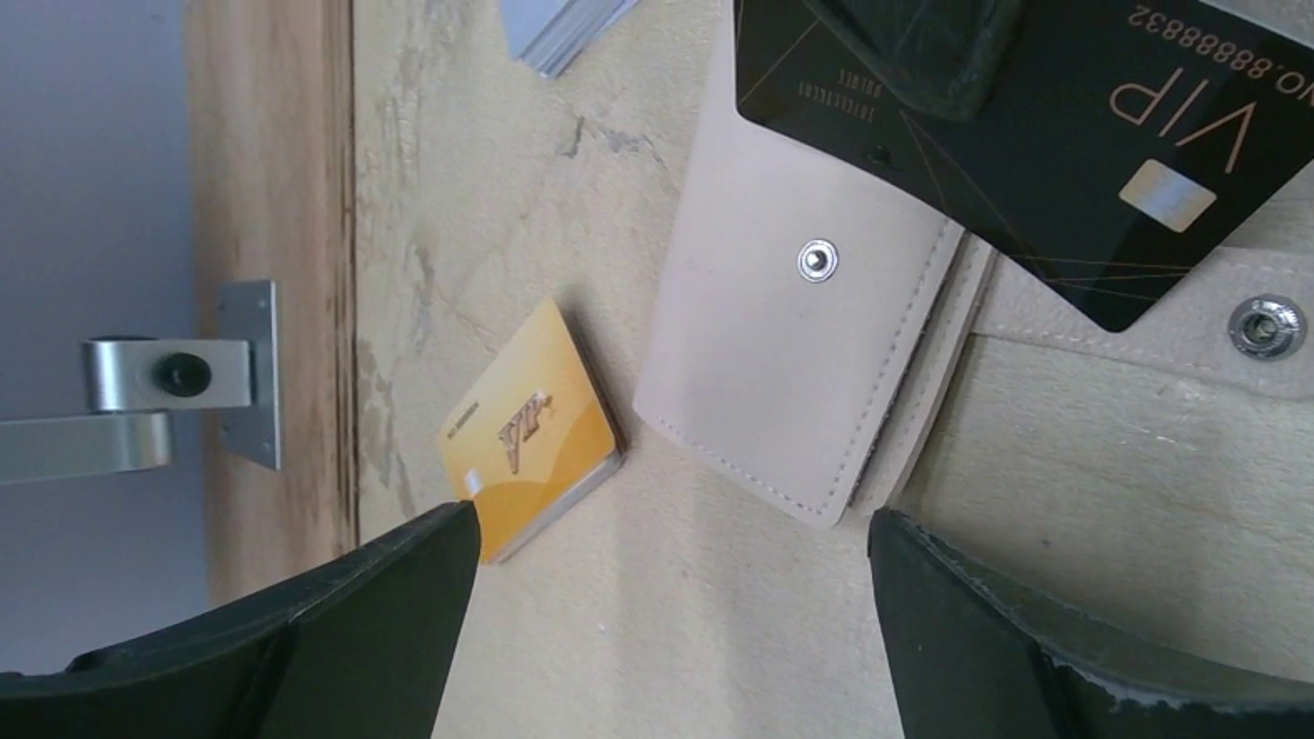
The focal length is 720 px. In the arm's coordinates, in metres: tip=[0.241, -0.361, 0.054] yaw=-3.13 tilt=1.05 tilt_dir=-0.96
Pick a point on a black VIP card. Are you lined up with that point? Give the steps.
Black VIP card: at (1158, 109)
Spot straight below the gripper: (749, 508)
Offset right in the picture ≈ 0.083 m
Offset up in the picture ≈ 0.067 m
Picture right, in the arm's axes = (cos(yaw), sin(yaw)) = (cos(-3.13), sin(-3.13)) = (-1.000, -0.012)
Picture up, in the arm's axes = (-sin(yaw), cos(yaw)) = (0.012, -1.000)
Move = offset right × picture right + offset up × picture up = 0.083 × (-1.000, -0.012) + 0.067 × (0.012, -1.000) = (-0.082, -0.068) m
New position = tip + move = (0.241, -0.361) + (-0.082, -0.068) = (0.159, -0.429) m
Distance to move = √((-0.082)² + (-0.068)²) = 0.107 m
Lined up (within 0.02 m)? 0.107 ≥ 0.02, so no
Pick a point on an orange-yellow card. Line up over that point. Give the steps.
Orange-yellow card: at (529, 442)
Spot straight below the gripper: (749, 508)
Offset right in the picture ≈ -0.094 m
Offset up in the picture ≈ 0.008 m
Picture right, in the arm's axes = (cos(yaw), sin(yaw)) = (cos(-3.13), sin(-3.13)) = (-1.000, -0.012)
Picture up, in the arm's axes = (-sin(yaw), cos(yaw)) = (0.012, -1.000)
Move = offset right × picture right + offset up × picture up = -0.094 × (-1.000, -0.012) + 0.008 × (0.012, -1.000) = (0.094, -0.007) m
New position = tip + move = (0.241, -0.361) + (0.094, -0.007) = (0.335, -0.368) m
Distance to move = √(0.094² + (-0.007)²) = 0.094 m
Lined up already (within 0.02 m)? 0.094 ≥ 0.02, so no
